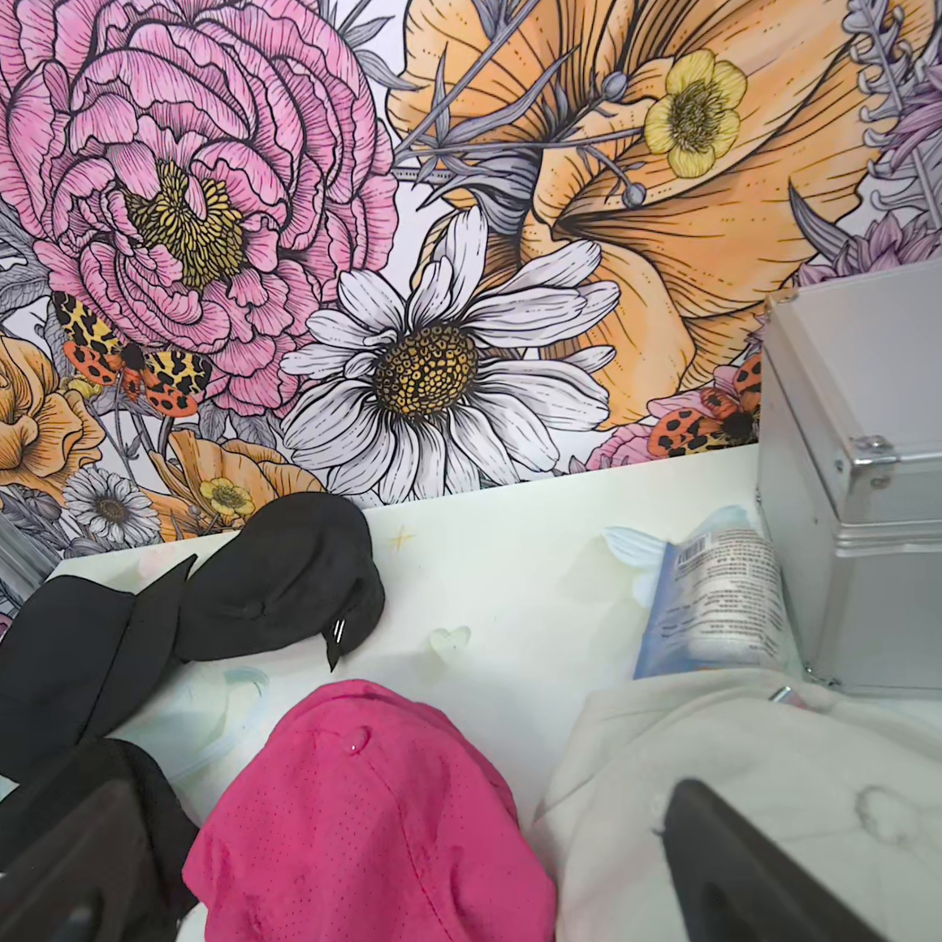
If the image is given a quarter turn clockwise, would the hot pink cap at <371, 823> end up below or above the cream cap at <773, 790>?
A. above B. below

A

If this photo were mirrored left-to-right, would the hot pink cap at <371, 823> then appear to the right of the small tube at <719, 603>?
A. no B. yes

B

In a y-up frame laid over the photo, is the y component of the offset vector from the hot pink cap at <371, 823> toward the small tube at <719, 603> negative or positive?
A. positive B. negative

A

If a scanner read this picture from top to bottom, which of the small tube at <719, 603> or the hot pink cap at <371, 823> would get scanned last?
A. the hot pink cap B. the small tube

A

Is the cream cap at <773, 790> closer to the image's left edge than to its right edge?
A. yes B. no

B

